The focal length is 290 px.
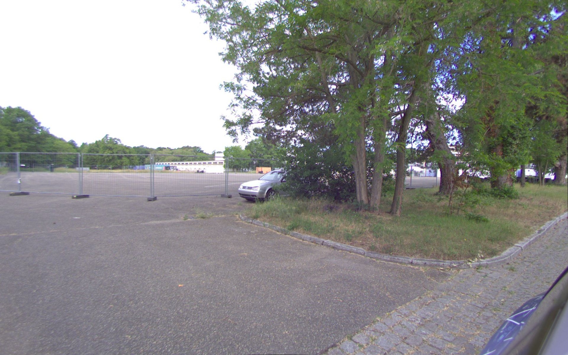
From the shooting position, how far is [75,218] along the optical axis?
8.30 metres

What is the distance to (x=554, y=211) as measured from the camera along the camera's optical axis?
10970 millimetres

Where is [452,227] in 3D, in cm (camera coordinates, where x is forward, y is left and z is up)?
(682, -401, -119)

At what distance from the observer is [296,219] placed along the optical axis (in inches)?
293

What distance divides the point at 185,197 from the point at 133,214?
4.74 metres

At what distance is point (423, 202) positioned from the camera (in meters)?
11.9

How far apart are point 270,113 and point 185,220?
5.10 meters

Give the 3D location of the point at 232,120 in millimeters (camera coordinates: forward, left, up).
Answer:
(10238, 1678, 1809)

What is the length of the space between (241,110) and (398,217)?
597 centimetres

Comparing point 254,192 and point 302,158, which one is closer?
point 302,158

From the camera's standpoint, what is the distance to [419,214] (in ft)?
29.7

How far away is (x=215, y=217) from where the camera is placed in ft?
30.4

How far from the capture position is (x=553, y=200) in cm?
1376

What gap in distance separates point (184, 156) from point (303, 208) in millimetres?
7338

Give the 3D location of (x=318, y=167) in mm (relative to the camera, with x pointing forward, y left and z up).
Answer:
(9805, -1268, 205)

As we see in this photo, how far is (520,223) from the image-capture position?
7957mm

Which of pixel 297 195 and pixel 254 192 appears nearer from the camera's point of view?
pixel 297 195

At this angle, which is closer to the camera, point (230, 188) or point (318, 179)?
point (318, 179)

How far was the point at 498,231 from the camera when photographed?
259 inches

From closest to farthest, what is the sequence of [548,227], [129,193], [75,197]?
[548,227] → [75,197] → [129,193]

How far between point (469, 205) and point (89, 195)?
1601 cm

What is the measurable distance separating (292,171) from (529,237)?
668 cm

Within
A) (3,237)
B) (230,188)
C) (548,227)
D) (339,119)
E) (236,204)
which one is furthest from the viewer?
(230,188)
